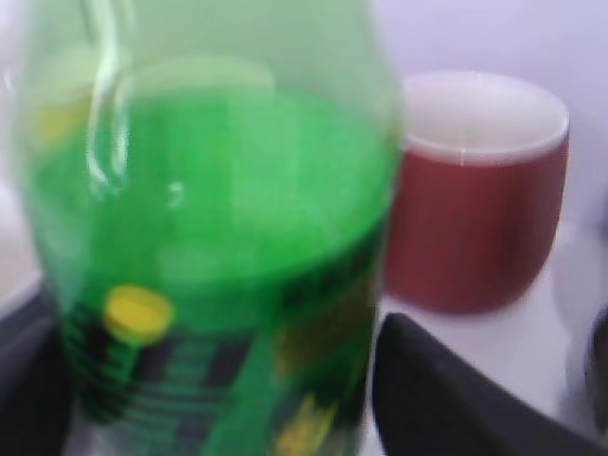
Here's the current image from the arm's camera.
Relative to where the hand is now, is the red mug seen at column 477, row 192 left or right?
In this image, the red mug seen at column 477, row 192 sits on the gripper's right.
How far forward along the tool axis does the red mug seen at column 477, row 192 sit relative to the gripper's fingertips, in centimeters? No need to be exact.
Along where the gripper points, the separation between its tips and the red mug seen at column 477, row 192 is 8 centimeters.
